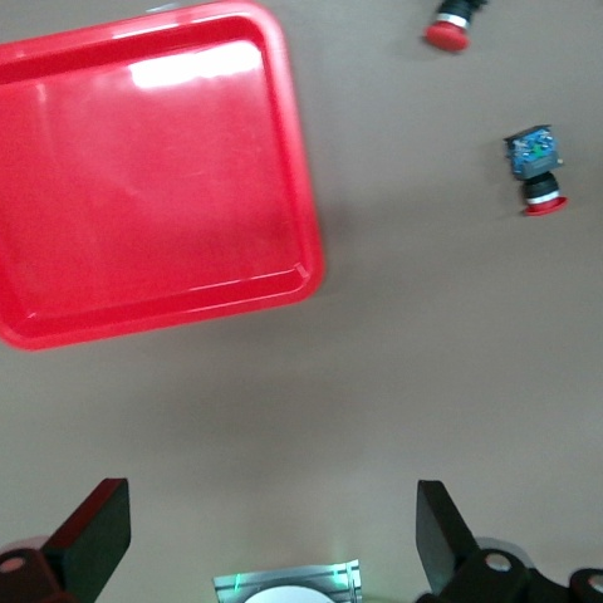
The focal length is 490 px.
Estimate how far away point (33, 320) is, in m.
0.492
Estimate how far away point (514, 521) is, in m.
0.626
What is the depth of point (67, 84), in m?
0.423
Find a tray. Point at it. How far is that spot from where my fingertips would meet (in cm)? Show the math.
Where the fingertips would meet: at (274, 491), depth ~ 16.4 cm
Tray: at (113, 170), depth ~ 45.0 cm
Forward = object depth - fingertip depth = 45.0 - 16.4 = 28.6 cm
Right of the fingertips ~ -16.8 cm
Down from the fingertips ~ -18.9 cm
Total distance = sqrt(forward**2 + right**2 + down**2) = sqrt(28.6**2 + (-16.8)**2 + (-18.9)**2) = 38.2 cm
